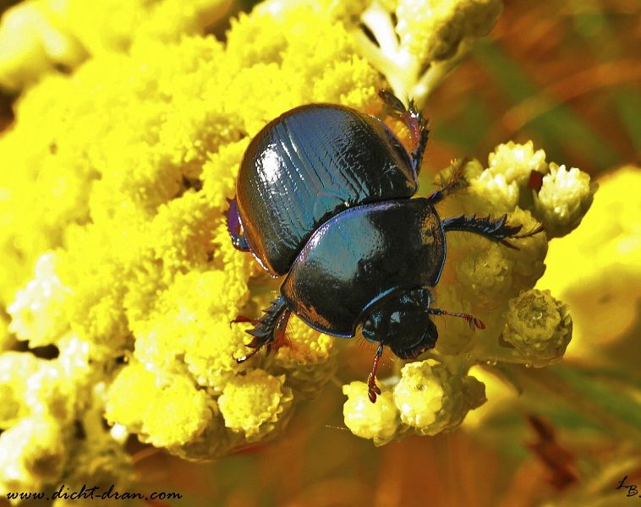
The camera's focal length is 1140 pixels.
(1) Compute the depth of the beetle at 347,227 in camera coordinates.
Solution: 6.9 centimeters
